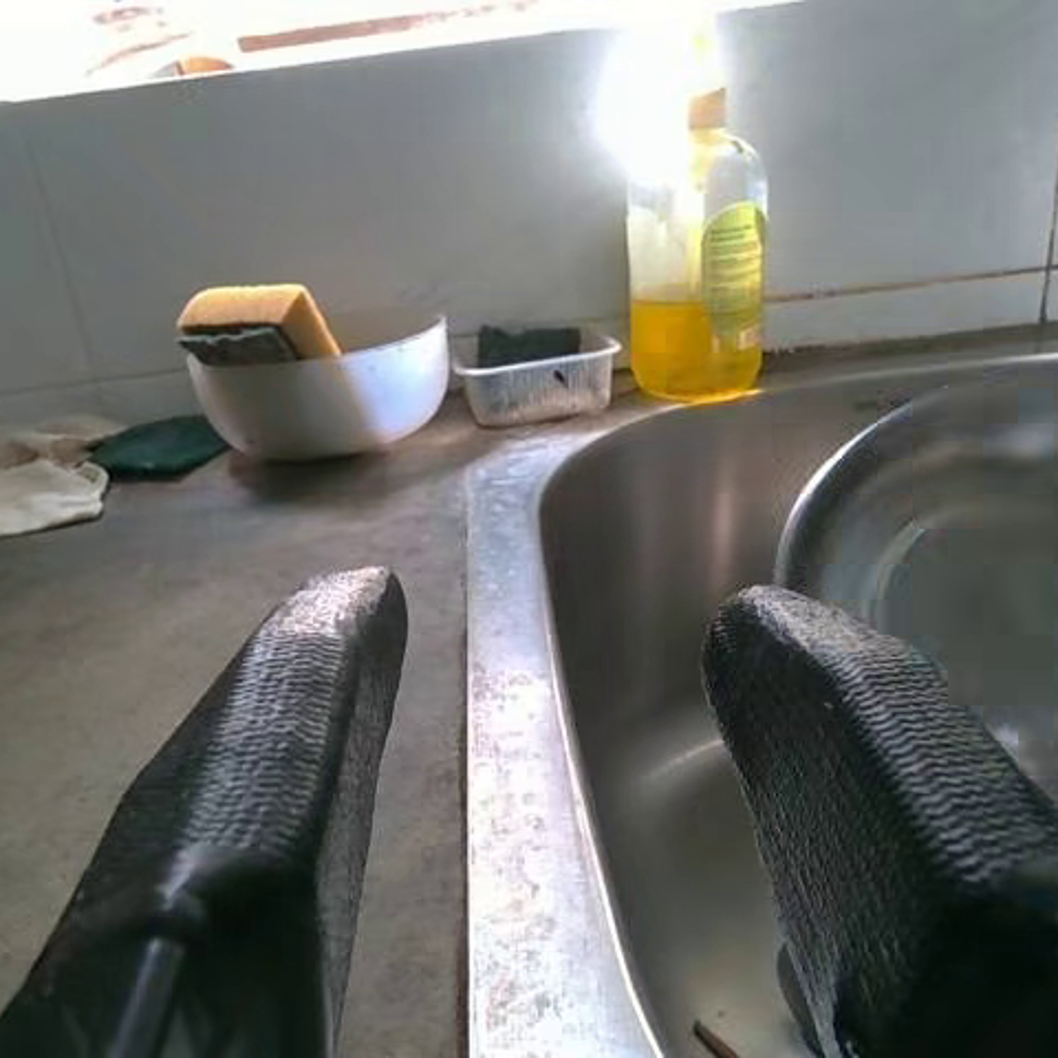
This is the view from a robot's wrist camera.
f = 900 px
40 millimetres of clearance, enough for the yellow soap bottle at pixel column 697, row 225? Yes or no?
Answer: no
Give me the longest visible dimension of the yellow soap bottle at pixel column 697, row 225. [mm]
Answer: 156
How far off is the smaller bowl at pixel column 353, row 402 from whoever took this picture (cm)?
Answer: 44.5
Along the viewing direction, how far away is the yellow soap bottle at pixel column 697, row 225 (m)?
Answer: 0.465
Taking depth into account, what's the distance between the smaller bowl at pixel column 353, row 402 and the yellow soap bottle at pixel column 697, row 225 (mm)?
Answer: 200
